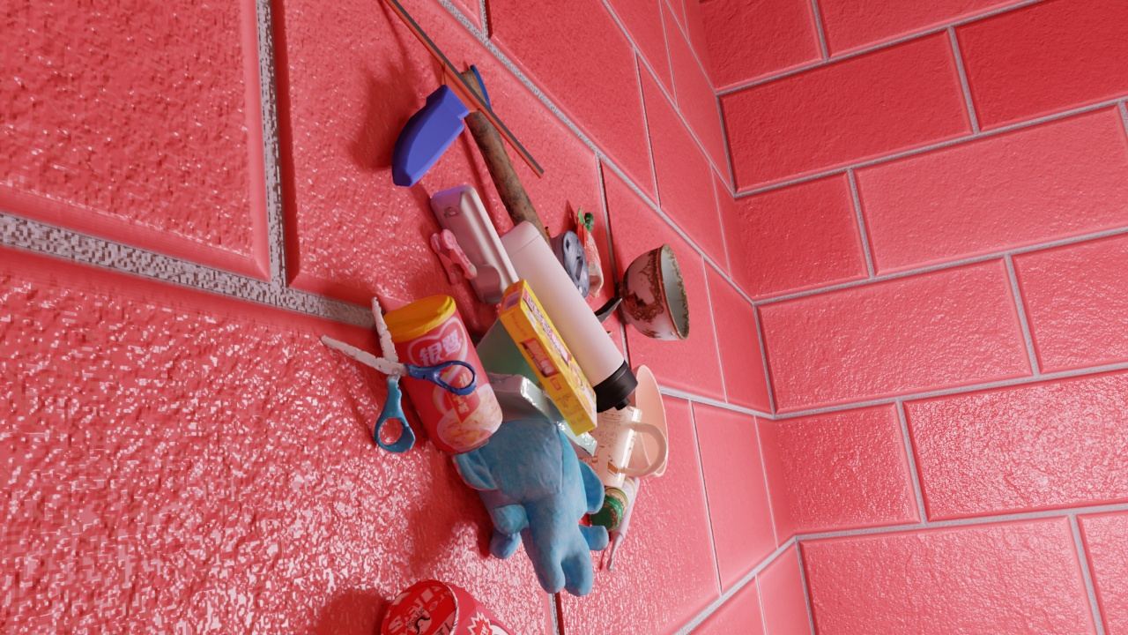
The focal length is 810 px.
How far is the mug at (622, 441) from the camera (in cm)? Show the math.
Opposite edges: (615, 409), (615, 487)
Real size across the line of sight ≈ 9.5 cm
Apparent size = 487 − 409 = 78 px
Depth = focal length × real size ÷ apparent size = 810 × 9.5 ÷ 78 = 98.7 cm
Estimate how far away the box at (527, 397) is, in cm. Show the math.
Opposite edges: (490, 326), (592, 454)
Real size across the line of sight ≈ 17.2 cm
Apparent size = √((592 − 490)² + (454 − 326)²) = 164 px
Depth = focal length × real size ÷ apparent size = 810 × 17.2 ÷ 164 = 85.0 cm
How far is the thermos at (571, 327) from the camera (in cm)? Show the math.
Opposite edges: (516, 225), (624, 406)
Real size across the line of sight ≈ 23.4 cm
Apparent size = √((624 − 516)² + (406 − 225)²) = 211 px
Depth = focal length × real size ÷ apparent size = 810 × 23.4 ÷ 211 = 89.8 cm
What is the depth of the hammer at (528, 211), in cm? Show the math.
Opposite edges: (460, 73), (611, 313)
Real size across the line of sight ≈ 32.5 cm
Apparent size = √((611 − 460)² + (313 − 73)²) = 284 px
Depth = focal length × real size ÷ apparent size = 810 × 32.5 ÷ 284 = 92.7 cm
